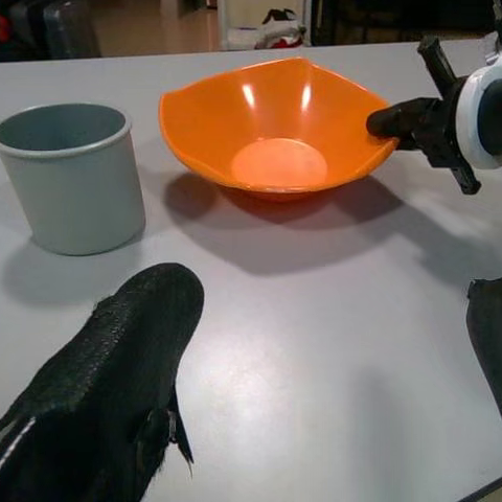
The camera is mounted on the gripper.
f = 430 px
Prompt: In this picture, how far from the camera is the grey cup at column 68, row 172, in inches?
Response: 9.7

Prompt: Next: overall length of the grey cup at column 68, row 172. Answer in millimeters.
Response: 106

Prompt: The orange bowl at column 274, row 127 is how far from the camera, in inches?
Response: 16.4

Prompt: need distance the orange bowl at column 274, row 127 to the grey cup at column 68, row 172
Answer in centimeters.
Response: 21.7

